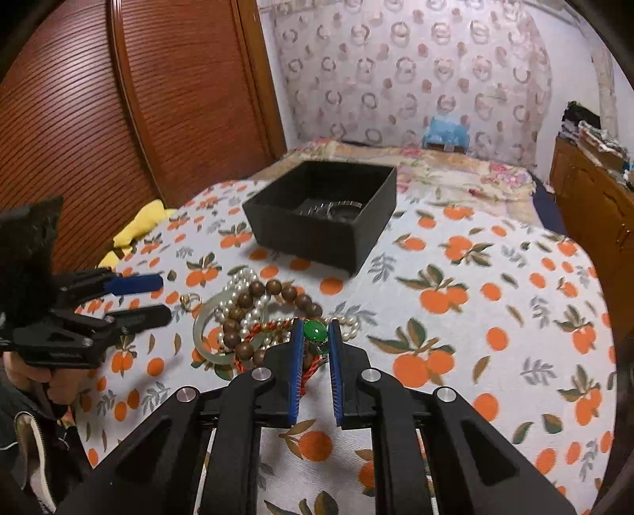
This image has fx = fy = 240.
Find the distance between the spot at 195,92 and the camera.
77.4 centimetres

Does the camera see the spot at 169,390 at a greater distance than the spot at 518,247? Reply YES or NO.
NO

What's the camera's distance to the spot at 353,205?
28.6 centimetres

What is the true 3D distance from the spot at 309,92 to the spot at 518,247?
223.1 centimetres

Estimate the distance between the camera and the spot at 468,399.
12.2 centimetres

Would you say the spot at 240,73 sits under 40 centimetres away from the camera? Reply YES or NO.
NO

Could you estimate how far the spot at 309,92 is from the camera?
178.3 centimetres

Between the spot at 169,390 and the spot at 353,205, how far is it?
27.6 centimetres

